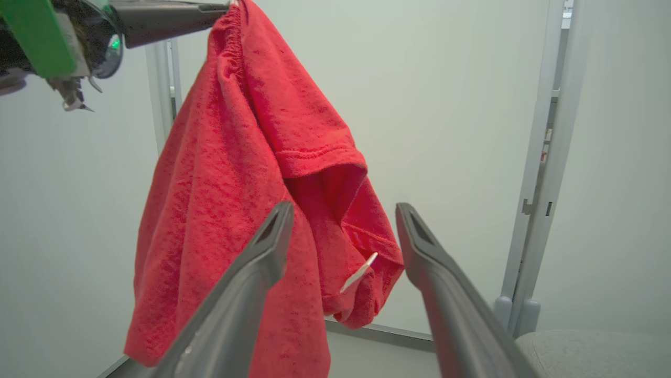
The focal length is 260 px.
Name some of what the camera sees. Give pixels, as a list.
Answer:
- clothing (246, 174)

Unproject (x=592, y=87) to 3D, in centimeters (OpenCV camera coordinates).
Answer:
(55.6, -22.0, 53.3)

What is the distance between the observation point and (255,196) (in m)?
0.149

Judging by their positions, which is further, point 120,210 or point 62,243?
point 120,210

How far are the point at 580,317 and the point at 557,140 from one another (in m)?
0.452

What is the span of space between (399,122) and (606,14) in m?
0.462

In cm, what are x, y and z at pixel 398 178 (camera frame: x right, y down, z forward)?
(16.5, -2.8, 67.5)

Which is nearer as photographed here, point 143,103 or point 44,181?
point 44,181

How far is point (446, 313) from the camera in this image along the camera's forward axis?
6.6cm

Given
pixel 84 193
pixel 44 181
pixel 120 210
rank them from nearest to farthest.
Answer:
pixel 44 181, pixel 84 193, pixel 120 210

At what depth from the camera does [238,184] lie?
153 millimetres

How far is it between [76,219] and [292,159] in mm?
638

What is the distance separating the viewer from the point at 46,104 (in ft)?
1.484

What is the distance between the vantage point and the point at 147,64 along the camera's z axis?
2.091 feet

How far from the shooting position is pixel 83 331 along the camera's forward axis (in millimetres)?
547

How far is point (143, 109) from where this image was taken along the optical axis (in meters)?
0.642

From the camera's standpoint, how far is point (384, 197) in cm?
69.3

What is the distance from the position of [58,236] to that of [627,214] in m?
1.221
